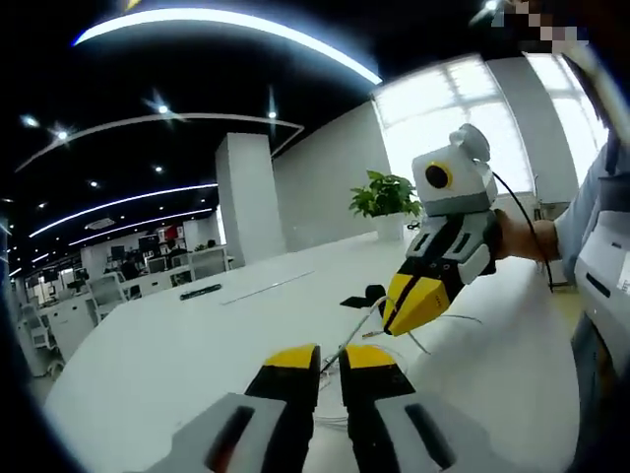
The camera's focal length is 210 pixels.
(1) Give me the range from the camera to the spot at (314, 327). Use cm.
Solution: The depth is 25.6cm.
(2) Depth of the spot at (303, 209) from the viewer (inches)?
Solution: I'd estimate 132.4in.
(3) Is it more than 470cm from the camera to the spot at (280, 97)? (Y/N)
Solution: N
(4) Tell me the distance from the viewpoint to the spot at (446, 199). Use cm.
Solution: I'd say 16.2cm.
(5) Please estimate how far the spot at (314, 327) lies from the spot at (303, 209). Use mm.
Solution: Best guess: 3208mm.
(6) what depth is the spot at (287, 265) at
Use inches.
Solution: Close to 31.6in.
